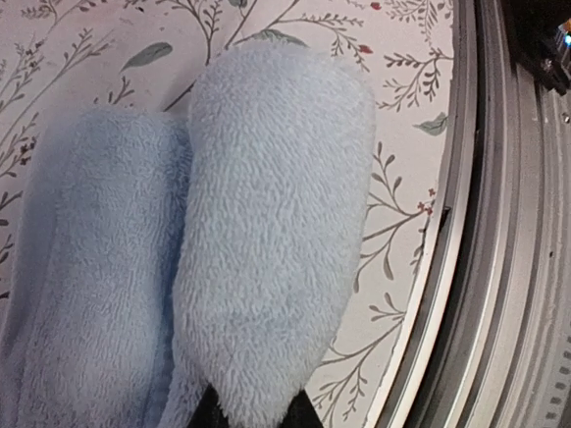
Q: You're trying to reach the blue towel at [83, 362]. Move left or right?
A: left
